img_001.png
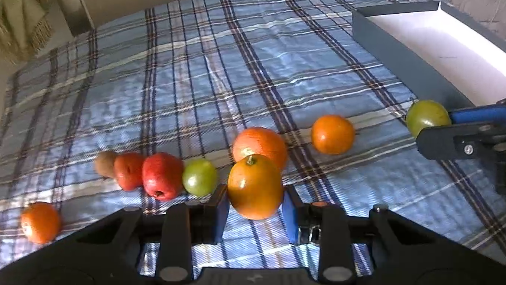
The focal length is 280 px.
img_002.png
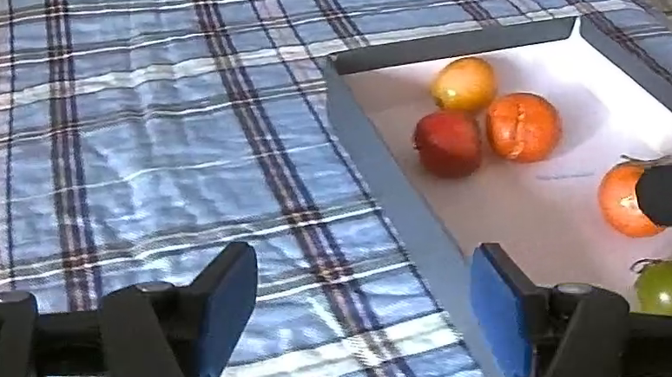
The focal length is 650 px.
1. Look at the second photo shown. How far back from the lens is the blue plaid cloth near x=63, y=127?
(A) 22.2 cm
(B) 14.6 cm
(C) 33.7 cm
C
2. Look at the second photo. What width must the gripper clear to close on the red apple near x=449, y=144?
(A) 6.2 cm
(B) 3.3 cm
B
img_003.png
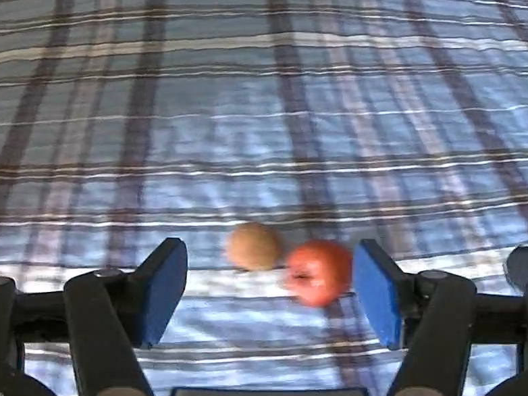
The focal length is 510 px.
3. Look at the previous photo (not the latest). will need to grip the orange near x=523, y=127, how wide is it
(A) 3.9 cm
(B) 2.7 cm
A
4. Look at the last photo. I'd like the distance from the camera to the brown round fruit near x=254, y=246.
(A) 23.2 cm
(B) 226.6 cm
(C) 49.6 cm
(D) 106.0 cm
A
